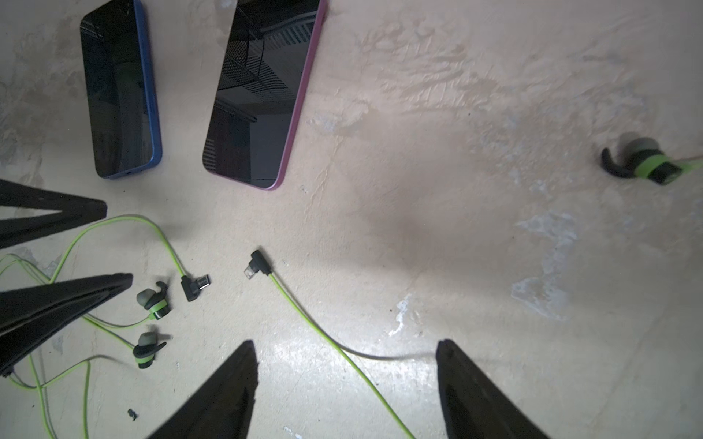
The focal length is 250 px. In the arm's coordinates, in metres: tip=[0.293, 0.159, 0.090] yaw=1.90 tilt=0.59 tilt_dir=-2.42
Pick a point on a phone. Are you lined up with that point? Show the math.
Phone: pixel (274, 32)
Where the gripper would land: (376, 304)
Gap right in the picture ≈ -0.078 m
Gap up in the picture ≈ 0.192 m
Picture right, in the arm's axes = (cos(yaw), sin(yaw)) = (cos(1.90), sin(1.90)) = (-0.323, 0.946)
Picture up, in the arm's axes = (-sin(yaw), cos(yaw)) = (-0.946, -0.323)
Move = gap right * picture right + gap up * picture up = -0.078 * (-0.323, 0.946) + 0.192 * (-0.946, -0.323) = (-0.156, -0.136) m
Goal = tip + move = (0.293, 0.159) + (-0.156, -0.136) = (0.137, 0.023) m
Length of the move = sqrt((-0.156)^2 + (-0.136)^2) = 0.207 m
Lined up (within 0.02 m)? 0.207 >= 0.02, so no
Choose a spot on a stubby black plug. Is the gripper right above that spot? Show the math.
Stubby black plug: pixel (191, 285)
Where the gripper would land: (376, 304)
Gap right in the picture ≈ -0.150 m
Gap up in the picture ≈ 0.005 m
Picture right, in the arm's axes = (cos(yaw), sin(yaw)) = (cos(1.90), sin(1.90)) = (-0.323, 0.946)
Picture up, in the arm's axes = (-sin(yaw), cos(yaw)) = (-0.946, -0.323)
Move = gap right * picture right + gap up * picture up = -0.150 * (-0.323, 0.946) + 0.005 * (-0.946, -0.323) = (0.044, -0.144) m
Goal = tip + move = (0.293, 0.159) + (0.044, -0.144) = (0.337, 0.015) m
Length of the move = sqrt(0.044^2 + (-0.144)^2) = 0.151 m
Lined up (within 0.02 m)? 0.151 >= 0.02, so no
